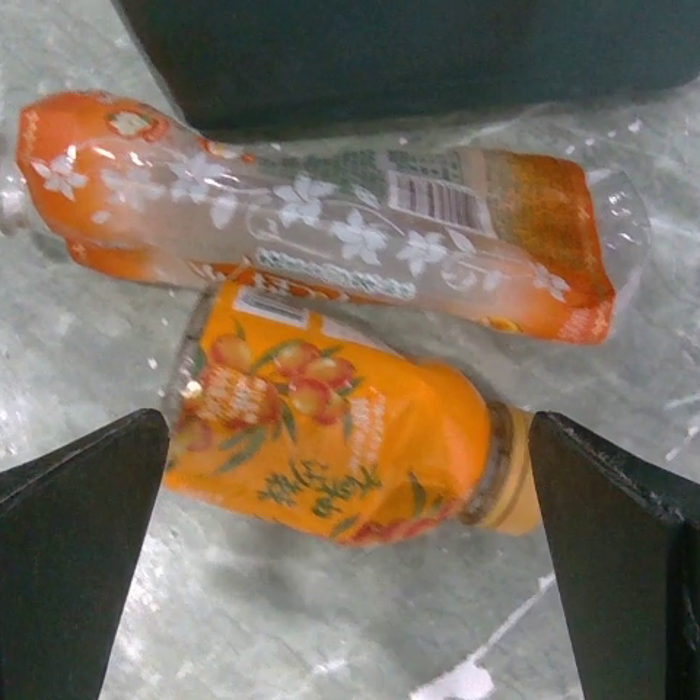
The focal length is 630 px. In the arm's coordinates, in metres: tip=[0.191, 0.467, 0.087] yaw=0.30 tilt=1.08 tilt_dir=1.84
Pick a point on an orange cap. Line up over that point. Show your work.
Orange cap: pixel (512, 516)
Spot straight below the gripper: (346, 432)
Error right in the picture ≈ 0.050 m
Error up in the picture ≈ -0.023 m
Picture right, in the arm's axes = (cos(yaw), sin(yaw)) = (cos(0.30), sin(0.30)) = (0.955, 0.296)
Picture up, in the arm's axes = (-sin(yaw), cos(yaw)) = (-0.296, 0.955)
Move = error right · picture right + error up · picture up = 0.050 · (0.955, 0.296) + (-0.023) · (-0.296, 0.955) = (0.055, -0.007) m
Goal = tip + move = (0.191, 0.467) + (0.055, -0.007) = (0.246, 0.460) m
Distance to move = √(0.055² + (-0.007)²) = 0.055 m
Already lined up (within 0.02 m)? 0.055 ≥ 0.02, so no
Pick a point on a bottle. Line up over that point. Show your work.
Bottle: pixel (490, 236)
Spot straight below the gripper: (346, 432)
Error right in the picture ≈ 0.041 m
Error up in the picture ≈ 0.056 m
Picture right, in the arm's axes = (cos(yaw), sin(yaw)) = (cos(0.30), sin(0.30)) = (0.955, 0.296)
Picture up, in the arm's axes = (-sin(yaw), cos(yaw)) = (-0.296, 0.955)
Move = error right · picture right + error up · picture up = 0.041 · (0.955, 0.296) + 0.056 · (-0.296, 0.955) = (0.023, 0.066) m
Goal = tip + move = (0.191, 0.467) + (0.023, 0.066) = (0.214, 0.533) m
Distance to move = √(0.023² + 0.066²) = 0.070 m
Already lined up (within 0.02 m)? 0.070 ≥ 0.02, so no
